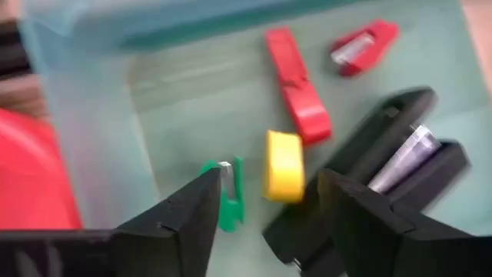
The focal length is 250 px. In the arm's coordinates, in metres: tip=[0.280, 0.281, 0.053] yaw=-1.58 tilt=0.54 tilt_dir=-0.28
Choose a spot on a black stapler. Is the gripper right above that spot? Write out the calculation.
Black stapler: pixel (369, 165)
Where the gripper would land: (252, 184)
Gap right in the image ≈ 0.056 m
Gap up in the image ≈ 0.009 m
Image right, in the arm's axes = (cos(yaw), sin(yaw)) = (cos(-1.58), sin(-1.58)) = (-0.009, -1.000)
Image up, in the arm's axes = (-sin(yaw), cos(yaw)) = (1.000, -0.009)
Move = gap right · image right + gap up · image up = 0.056 · (-0.009, -1.000) + 0.009 · (1.000, -0.009) = (0.008, -0.056) m
New position = tip + move = (0.280, 0.281) + (0.008, -0.056) = (0.288, 0.225) m
Distance to move = √(0.008² + (-0.056)²) = 0.057 m
Lined up (within 0.02 m)? 0.057 ≥ 0.02, so no
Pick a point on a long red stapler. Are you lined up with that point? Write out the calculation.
Long red stapler: pixel (296, 86)
Where the gripper would land: (252, 184)
Gap right in the image ≈ 0.023 m
Gap up in the image ≈ 0.057 m
Image right, in the arm's axes = (cos(yaw), sin(yaw)) = (cos(-1.58), sin(-1.58)) = (-0.009, -1.000)
Image up, in the arm's axes = (-sin(yaw), cos(yaw)) = (1.000, -0.009)
Move = gap right · image right + gap up · image up = 0.023 · (-0.009, -1.000) + 0.057 · (1.000, -0.009) = (0.057, -0.024) m
New position = tip + move = (0.280, 0.281) + (0.057, -0.024) = (0.337, 0.257) m
Distance to move = √(0.057² + (-0.024)²) = 0.062 m
Lined up (within 0.02 m)? 0.062 ≥ 0.02, so no
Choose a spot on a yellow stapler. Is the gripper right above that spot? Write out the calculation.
Yellow stapler: pixel (283, 165)
Where the gripper would land: (252, 184)
Gap right in the image ≈ 0.011 m
Gap up in the image ≈ 0.009 m
Image right, in the arm's axes = (cos(yaw), sin(yaw)) = (cos(-1.58), sin(-1.58)) = (-0.009, -1.000)
Image up, in the arm's axes = (-sin(yaw), cos(yaw)) = (1.000, -0.009)
Move = gap right · image right + gap up · image up = 0.011 · (-0.009, -1.000) + 0.009 · (1.000, -0.009) = (0.009, -0.011) m
New position = tip + move = (0.280, 0.281) + (0.009, -0.011) = (0.289, 0.270) m
Distance to move = √(0.009² + (-0.011)²) = 0.014 m
Lined up (within 0.02 m)? 0.014 < 0.02, so yes
